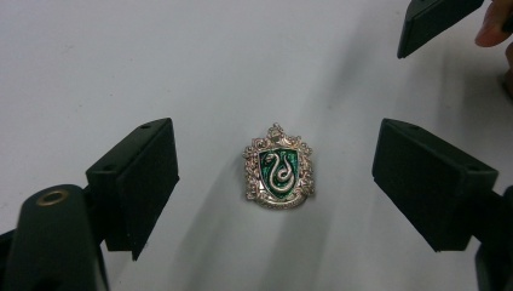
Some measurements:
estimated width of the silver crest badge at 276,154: 32mm
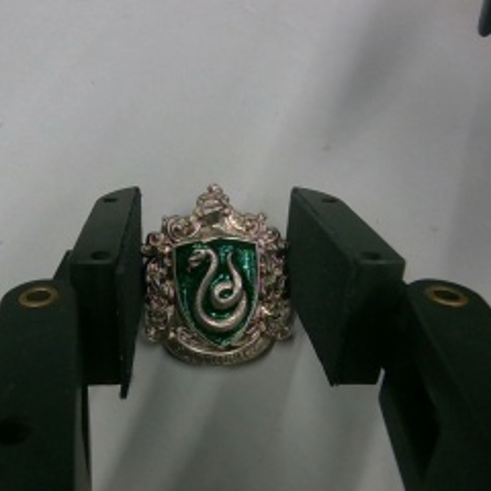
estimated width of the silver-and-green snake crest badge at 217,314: 28mm
